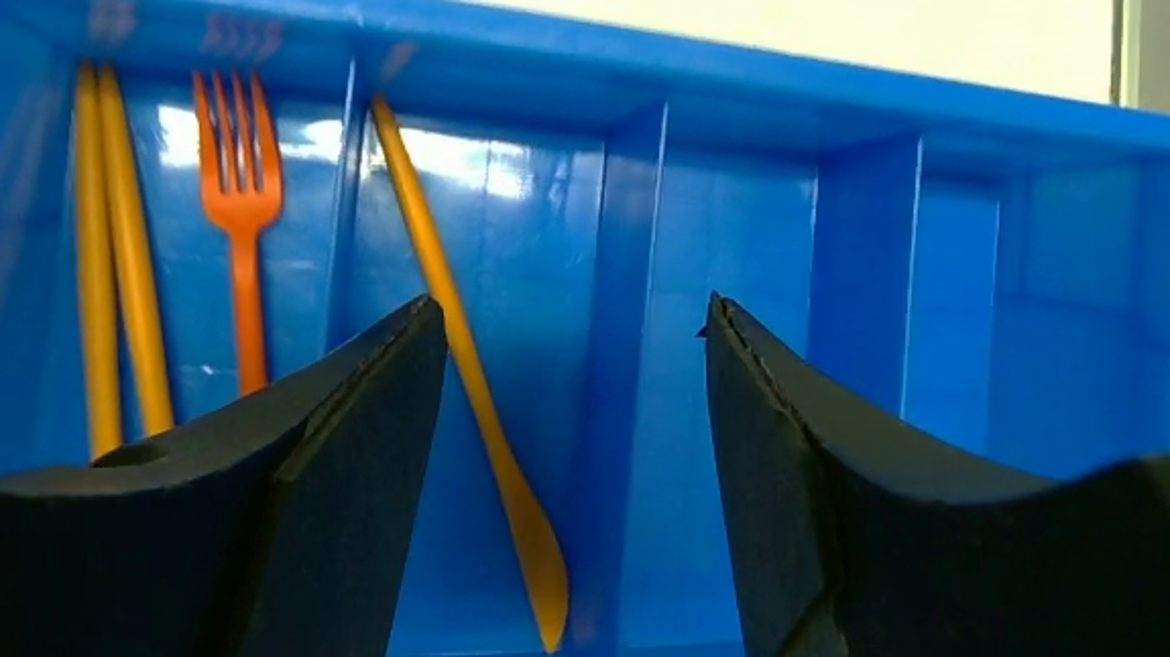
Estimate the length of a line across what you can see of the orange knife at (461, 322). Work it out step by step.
True span ≈ 17.8 cm
Endpoints: (394, 114), (563, 633)
Apparent span = √((563 − 394)² + (633 − 114)²) = 546 px
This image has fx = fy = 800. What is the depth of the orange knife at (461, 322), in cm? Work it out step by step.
Depth = focal length × true span / apparent span = 800 × 17.8 / 546 = 26.1 cm
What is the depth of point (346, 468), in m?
0.093
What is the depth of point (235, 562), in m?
0.066
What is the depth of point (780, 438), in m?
0.086
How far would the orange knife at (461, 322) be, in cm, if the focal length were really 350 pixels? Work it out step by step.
Depth = focal length × true span / apparent span = 350 × 17.8 / 546 = 11.4 cm
